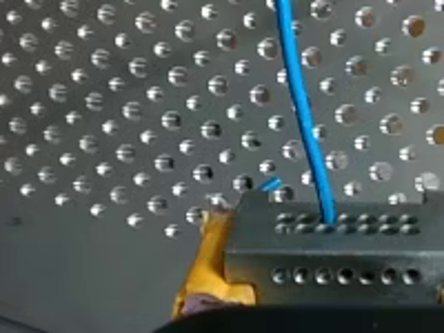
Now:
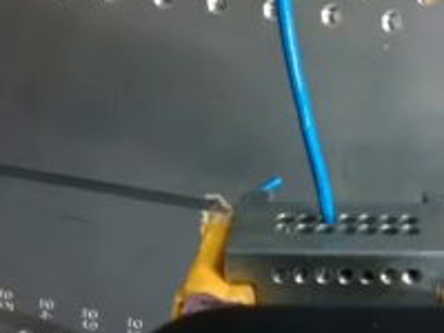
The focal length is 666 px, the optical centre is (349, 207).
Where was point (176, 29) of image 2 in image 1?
hidden
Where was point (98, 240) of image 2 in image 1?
out of view
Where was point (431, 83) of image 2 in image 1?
out of view
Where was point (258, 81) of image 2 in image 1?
hidden
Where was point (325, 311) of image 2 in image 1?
on the gripper
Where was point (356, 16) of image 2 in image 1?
hidden
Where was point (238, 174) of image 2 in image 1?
out of view
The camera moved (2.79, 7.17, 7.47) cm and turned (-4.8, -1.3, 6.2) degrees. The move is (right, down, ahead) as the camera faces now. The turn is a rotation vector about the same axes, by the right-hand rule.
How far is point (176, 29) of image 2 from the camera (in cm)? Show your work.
Match in image 1: hidden, so can't triangulate
Depth ≈ 23.1 cm
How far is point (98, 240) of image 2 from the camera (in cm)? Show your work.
Match in image 1: out of view, so can't triangulate
Depth ≈ 25.9 cm
